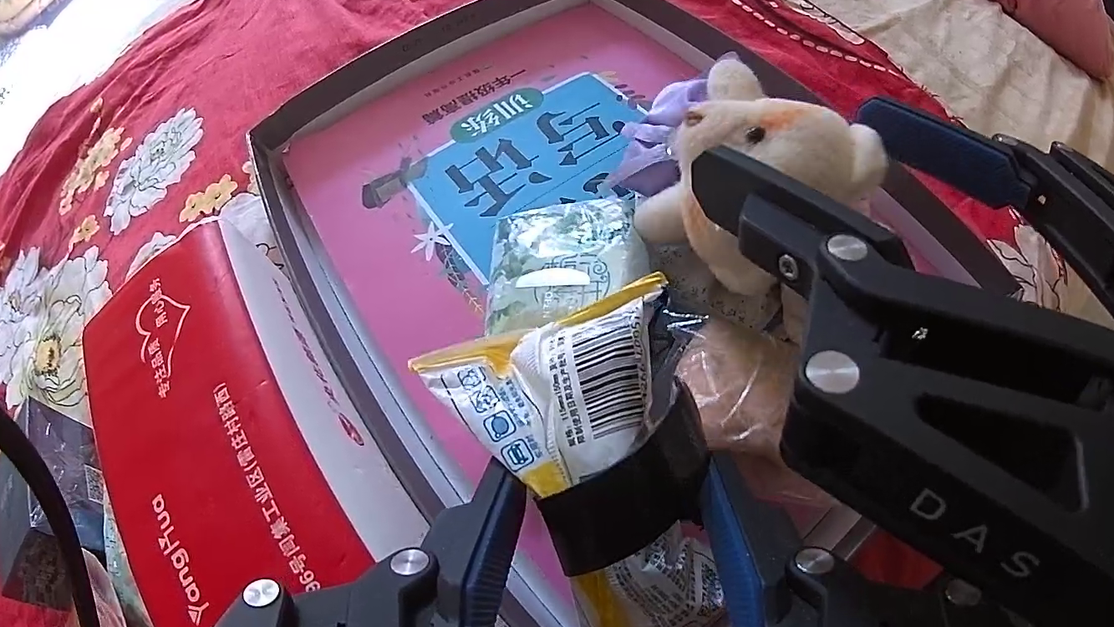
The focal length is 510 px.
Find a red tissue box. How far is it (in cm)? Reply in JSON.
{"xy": [205, 416], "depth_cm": 9.1}
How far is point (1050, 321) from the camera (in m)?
0.061
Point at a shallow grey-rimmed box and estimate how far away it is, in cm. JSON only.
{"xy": [422, 40], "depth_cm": 23.5}
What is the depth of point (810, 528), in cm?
15.2
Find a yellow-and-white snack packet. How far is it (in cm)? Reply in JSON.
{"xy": [572, 400], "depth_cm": 10.9}
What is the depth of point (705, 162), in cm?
11.6
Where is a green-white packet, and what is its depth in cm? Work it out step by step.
Position in the image: (564, 257)
Endpoints: (489, 282), (638, 236)
Apparent size = √((638 − 489)² + (282 − 236)²) = 156 px
True size ≈ 5.1 cm
Distance from the camera = focal length × true size / apparent size = 510 × 5.1 / 156 = 16.7 cm
